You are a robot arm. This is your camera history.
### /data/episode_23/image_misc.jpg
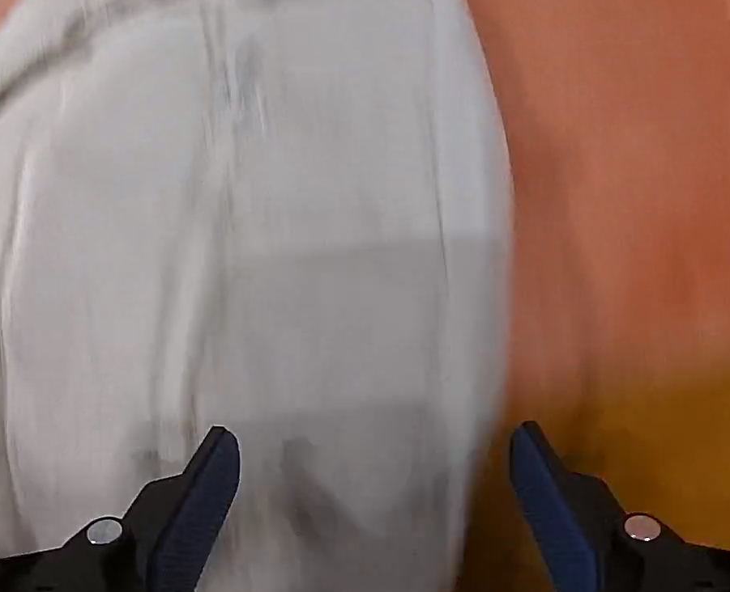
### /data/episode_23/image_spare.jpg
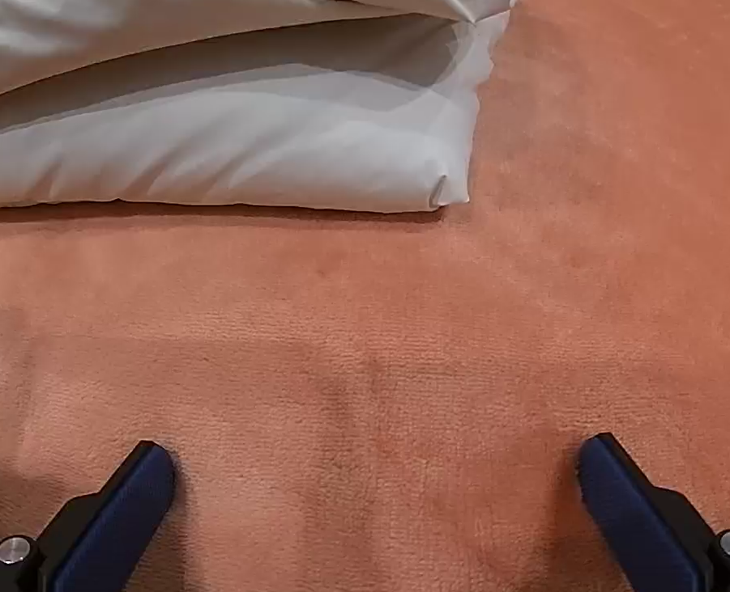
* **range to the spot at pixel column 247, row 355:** 118 millimeters
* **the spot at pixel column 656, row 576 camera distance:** 66 millimeters
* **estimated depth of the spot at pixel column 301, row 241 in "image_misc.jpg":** 190 millimeters
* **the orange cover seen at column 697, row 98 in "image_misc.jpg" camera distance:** 186 millimeters
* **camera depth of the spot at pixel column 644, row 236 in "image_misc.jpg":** 175 millimeters
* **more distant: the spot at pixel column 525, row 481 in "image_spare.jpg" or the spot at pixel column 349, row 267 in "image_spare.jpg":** the spot at pixel column 349, row 267 in "image_spare.jpg"
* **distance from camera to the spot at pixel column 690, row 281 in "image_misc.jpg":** 163 millimeters
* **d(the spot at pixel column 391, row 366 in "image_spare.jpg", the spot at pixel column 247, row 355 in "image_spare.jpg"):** 35 millimeters
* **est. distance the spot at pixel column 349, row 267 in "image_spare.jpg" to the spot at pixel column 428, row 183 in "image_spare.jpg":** 31 millimeters
